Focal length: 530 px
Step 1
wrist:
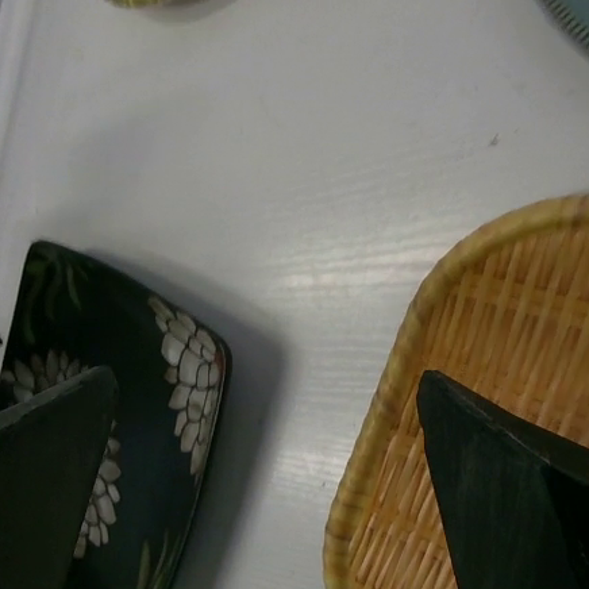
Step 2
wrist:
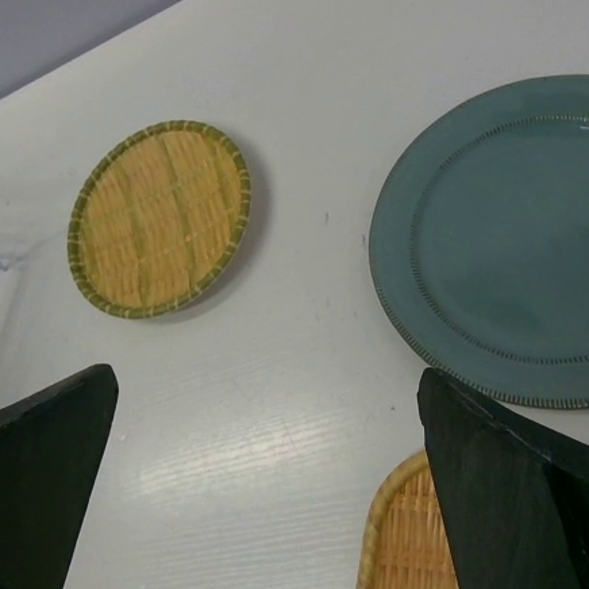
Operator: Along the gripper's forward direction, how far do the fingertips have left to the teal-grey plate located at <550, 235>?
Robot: 173 millimetres.
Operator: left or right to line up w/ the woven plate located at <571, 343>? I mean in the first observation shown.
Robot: Right.
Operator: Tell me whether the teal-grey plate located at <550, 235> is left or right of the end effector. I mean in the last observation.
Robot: Right.
